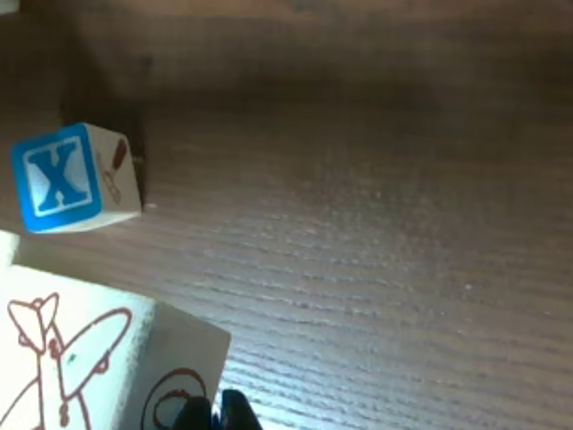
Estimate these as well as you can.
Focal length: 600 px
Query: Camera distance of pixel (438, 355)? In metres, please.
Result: Somewhere near 0.188m.
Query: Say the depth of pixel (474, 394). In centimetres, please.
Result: Maybe 18.6cm.
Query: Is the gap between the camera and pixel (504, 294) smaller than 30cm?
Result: yes
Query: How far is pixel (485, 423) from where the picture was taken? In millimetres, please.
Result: 186mm, roughly.
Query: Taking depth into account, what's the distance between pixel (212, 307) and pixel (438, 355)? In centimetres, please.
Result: Estimated: 7.3cm.
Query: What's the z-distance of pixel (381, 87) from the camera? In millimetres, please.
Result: Depth: 193mm.
